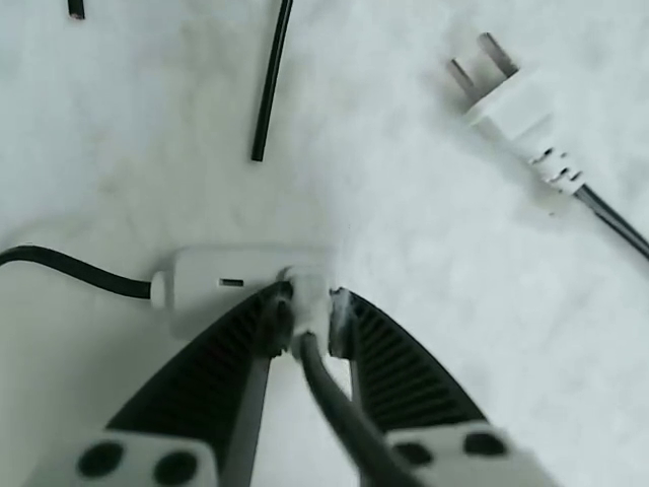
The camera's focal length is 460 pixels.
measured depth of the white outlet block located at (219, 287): 5.6 inches
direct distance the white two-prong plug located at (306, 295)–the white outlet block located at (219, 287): 1.3 inches
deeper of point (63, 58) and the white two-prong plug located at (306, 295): Point (63, 58)
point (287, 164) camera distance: 5.7 inches
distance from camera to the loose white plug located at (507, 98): 5.2 inches
